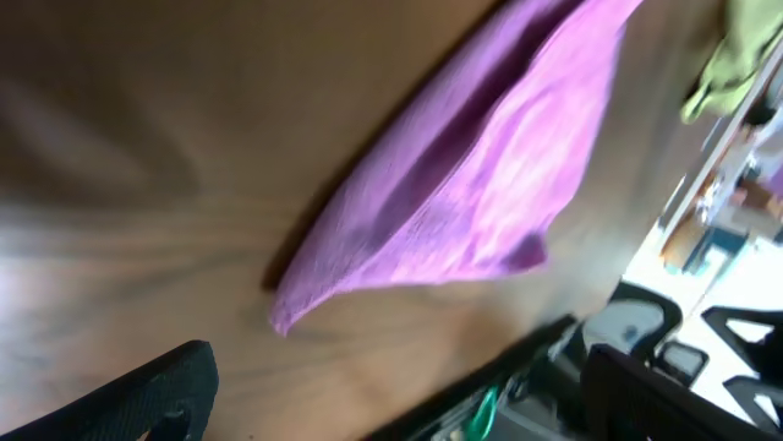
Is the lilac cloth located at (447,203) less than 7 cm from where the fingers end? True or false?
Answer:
false
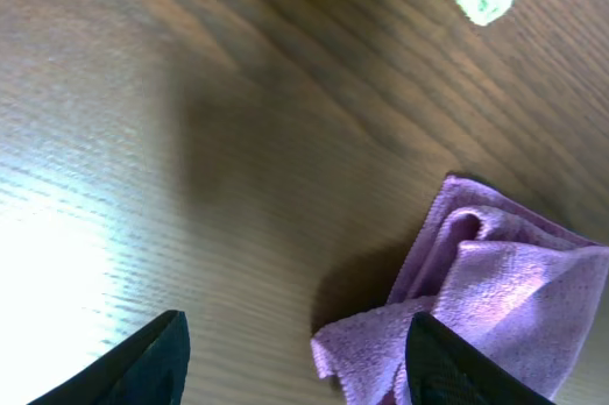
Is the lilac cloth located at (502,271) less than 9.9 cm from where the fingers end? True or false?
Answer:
false
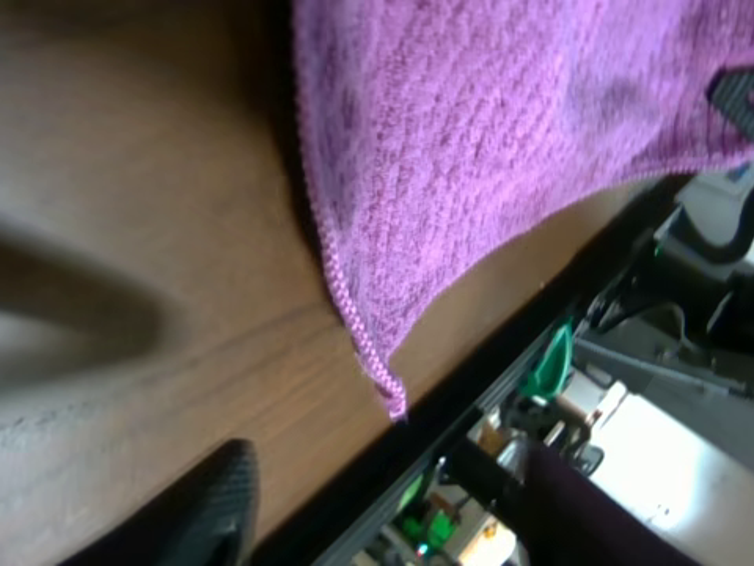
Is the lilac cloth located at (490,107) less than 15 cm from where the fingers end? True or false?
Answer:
true
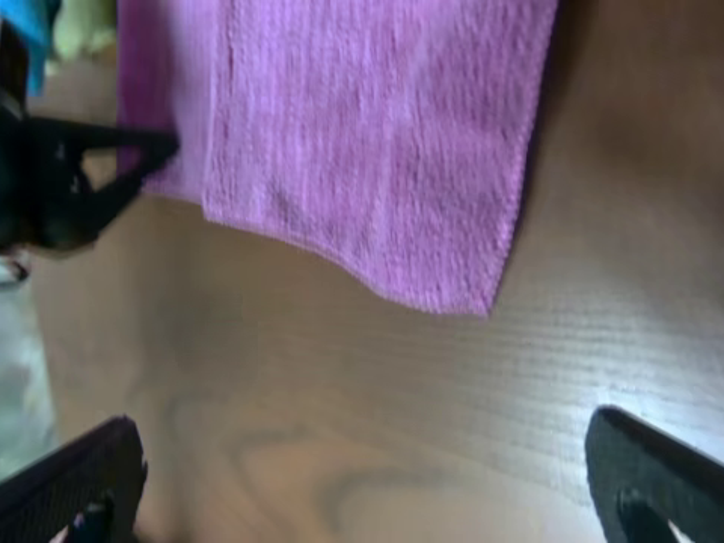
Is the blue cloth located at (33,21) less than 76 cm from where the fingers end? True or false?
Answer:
true
